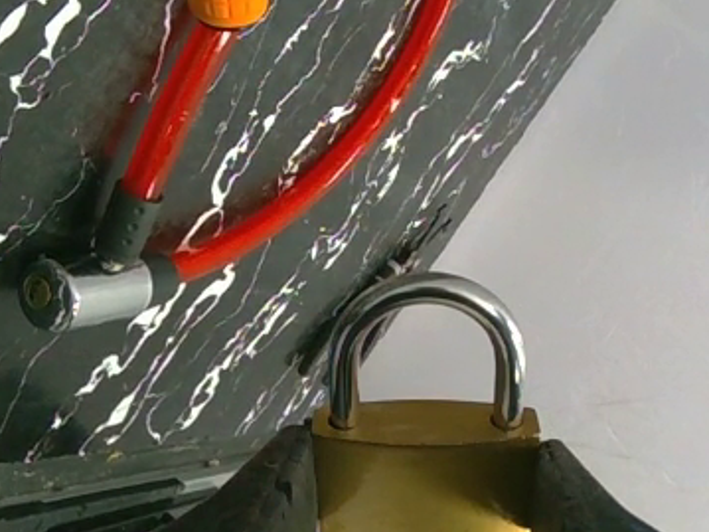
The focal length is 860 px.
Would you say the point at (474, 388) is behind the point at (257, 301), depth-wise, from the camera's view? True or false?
True.

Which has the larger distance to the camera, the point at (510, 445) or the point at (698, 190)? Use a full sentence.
As for the point at (510, 445) and the point at (698, 190), the farther away is the point at (698, 190).

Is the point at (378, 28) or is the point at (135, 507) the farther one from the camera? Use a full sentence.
From the camera's viewpoint, the farther of the point at (378, 28) and the point at (135, 507) is the point at (135, 507).

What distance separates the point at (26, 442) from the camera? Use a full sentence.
From the lens, the point at (26, 442) is about 36.1cm away.

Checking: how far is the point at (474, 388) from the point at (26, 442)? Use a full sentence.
As the crow flies, the point at (474, 388) to the point at (26, 442) is 45.9cm.

